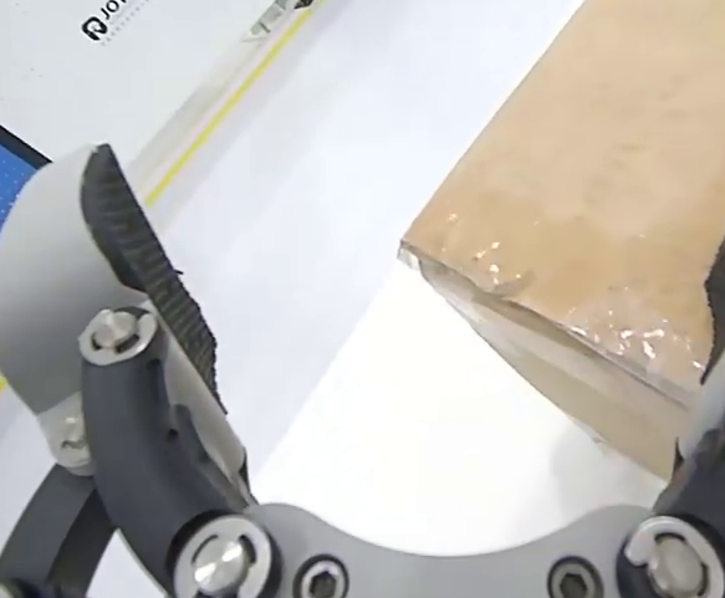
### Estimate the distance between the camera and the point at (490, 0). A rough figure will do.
6 ft

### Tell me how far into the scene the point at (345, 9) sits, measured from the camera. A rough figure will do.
8 ft

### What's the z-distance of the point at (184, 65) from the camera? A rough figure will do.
9 ft

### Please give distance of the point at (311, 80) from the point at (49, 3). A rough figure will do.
4 ft

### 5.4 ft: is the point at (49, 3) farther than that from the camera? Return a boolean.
true

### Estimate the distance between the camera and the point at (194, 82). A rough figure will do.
9 ft

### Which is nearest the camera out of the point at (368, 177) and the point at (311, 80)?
the point at (368, 177)

